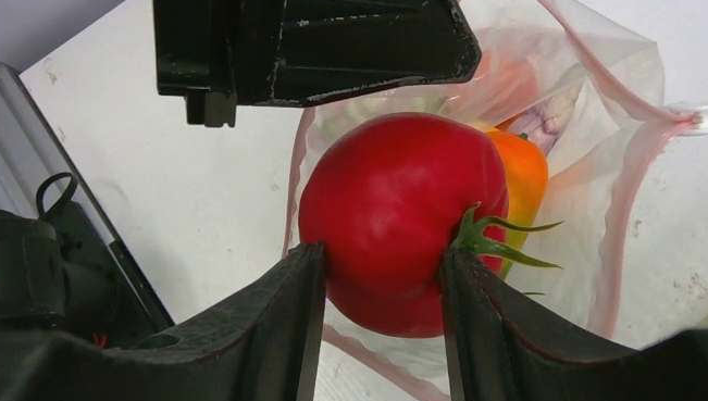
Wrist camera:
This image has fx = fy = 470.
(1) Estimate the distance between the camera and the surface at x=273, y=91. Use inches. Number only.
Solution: 4.9
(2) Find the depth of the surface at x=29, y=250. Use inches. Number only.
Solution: 12.5
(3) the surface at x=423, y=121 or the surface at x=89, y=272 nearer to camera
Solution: surface at x=423, y=121
